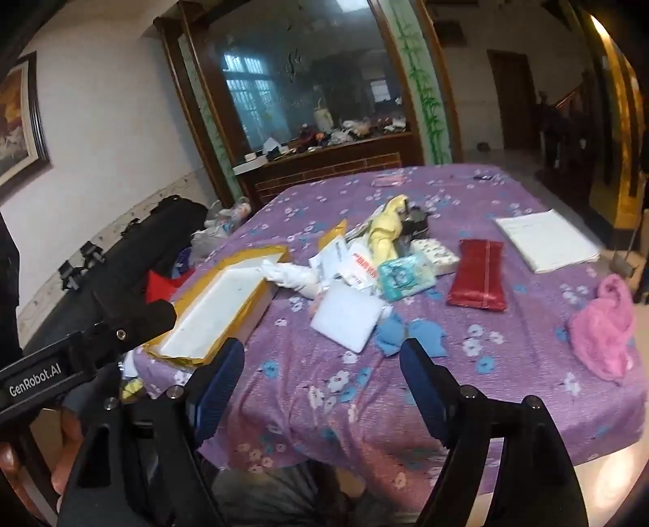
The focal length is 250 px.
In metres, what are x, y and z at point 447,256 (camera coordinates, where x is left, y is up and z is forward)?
(-0.186, 0.026, 0.336)

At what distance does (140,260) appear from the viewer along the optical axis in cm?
109.5

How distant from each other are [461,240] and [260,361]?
1.191ft

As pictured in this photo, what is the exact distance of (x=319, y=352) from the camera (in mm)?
297

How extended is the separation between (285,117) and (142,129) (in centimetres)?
104.7

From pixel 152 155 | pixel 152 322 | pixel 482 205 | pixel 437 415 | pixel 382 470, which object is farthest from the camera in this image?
pixel 152 155

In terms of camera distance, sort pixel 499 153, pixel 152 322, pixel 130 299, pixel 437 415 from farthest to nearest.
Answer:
1. pixel 499 153
2. pixel 130 299
3. pixel 152 322
4. pixel 437 415

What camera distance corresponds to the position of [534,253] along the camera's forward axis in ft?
0.967

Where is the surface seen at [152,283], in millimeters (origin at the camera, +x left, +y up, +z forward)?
(728, -38, 897)

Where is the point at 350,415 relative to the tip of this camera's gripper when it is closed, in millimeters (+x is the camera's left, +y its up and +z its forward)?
(-25, -93, 73)

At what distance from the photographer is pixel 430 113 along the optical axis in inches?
45.31

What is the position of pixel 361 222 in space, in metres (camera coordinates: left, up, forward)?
(-0.091, 0.120, 0.564)

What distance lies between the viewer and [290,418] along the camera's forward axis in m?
0.228

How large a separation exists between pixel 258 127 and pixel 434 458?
6.291 feet

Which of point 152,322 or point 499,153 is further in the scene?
point 499,153

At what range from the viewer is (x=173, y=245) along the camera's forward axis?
1.283m

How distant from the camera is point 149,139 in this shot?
50.14 inches

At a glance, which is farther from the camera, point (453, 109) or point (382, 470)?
point (453, 109)

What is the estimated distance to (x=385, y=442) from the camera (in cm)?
18.6

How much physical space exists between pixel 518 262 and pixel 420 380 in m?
0.355

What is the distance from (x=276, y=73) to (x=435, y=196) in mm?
1453

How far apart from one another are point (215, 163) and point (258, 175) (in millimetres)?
431

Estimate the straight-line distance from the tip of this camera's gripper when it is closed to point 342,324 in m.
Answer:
0.158

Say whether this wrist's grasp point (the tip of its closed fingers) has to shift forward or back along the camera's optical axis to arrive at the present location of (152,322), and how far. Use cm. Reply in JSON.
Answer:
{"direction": "back", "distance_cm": 2.6}

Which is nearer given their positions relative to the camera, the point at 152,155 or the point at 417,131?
the point at 417,131

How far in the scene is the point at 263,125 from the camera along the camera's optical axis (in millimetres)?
1514

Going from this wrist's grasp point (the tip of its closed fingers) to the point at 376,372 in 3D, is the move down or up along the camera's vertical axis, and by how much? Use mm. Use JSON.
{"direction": "down", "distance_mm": 63}
